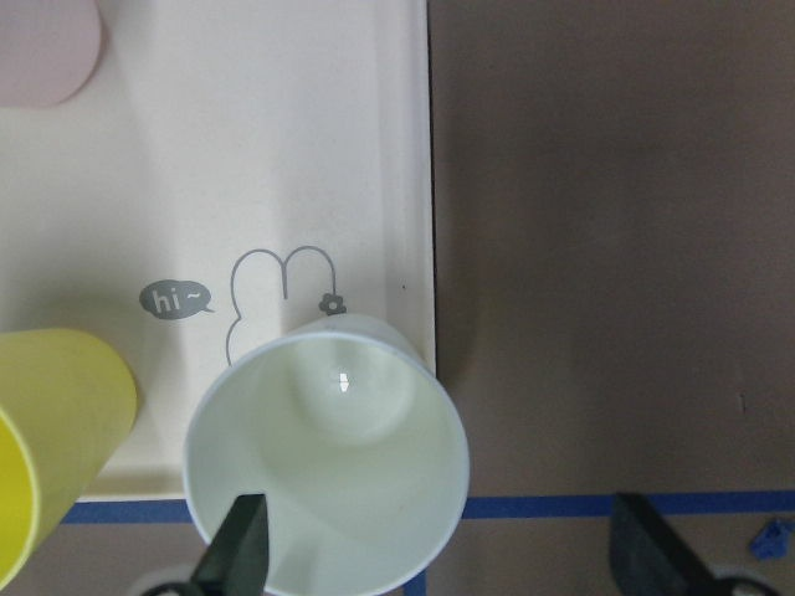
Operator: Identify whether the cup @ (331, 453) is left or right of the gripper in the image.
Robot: Left.
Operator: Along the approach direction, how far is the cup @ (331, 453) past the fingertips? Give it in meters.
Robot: 0.072 meters.
